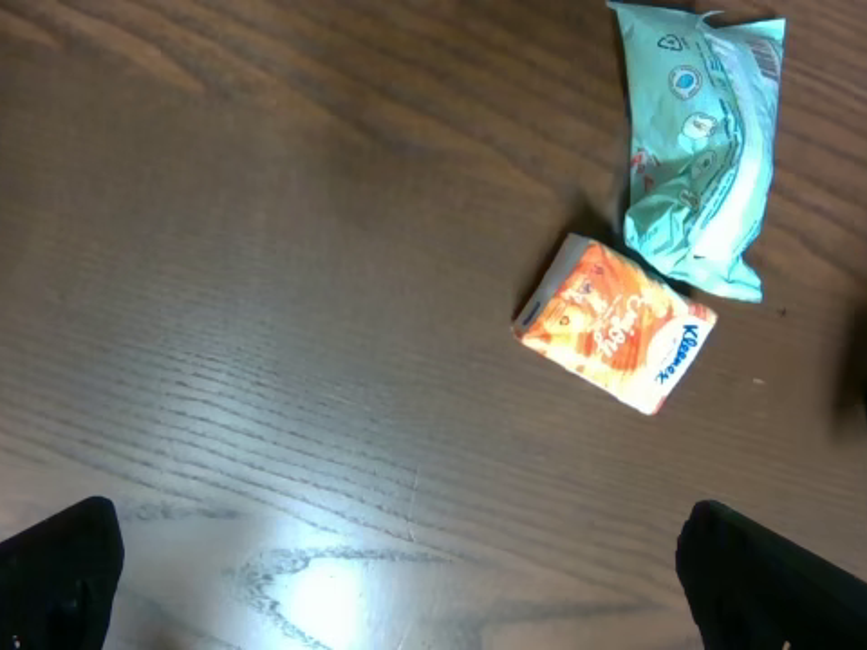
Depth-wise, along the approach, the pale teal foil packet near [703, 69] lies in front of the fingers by 18 centimetres.
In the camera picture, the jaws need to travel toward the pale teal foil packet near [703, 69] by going up.
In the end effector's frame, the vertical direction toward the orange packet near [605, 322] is down.
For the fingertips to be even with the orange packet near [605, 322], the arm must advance 15 centimetres.
